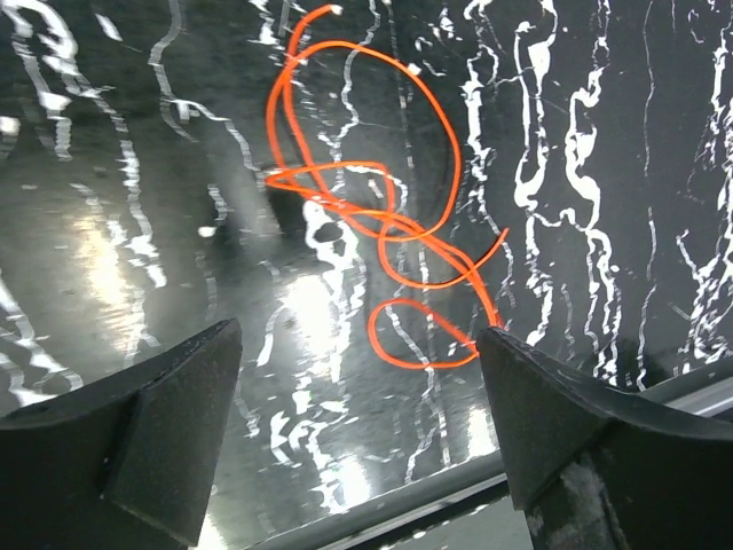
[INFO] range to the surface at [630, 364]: 13.5 in
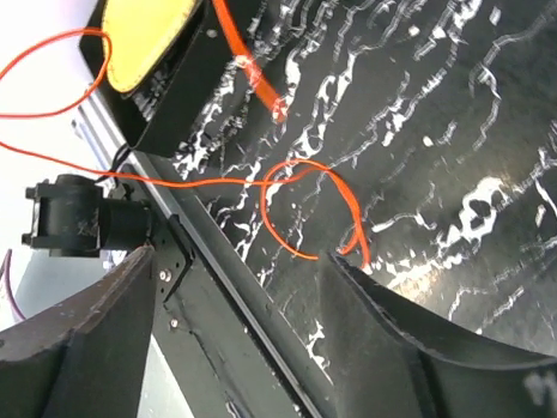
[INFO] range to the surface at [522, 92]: 12.4 in
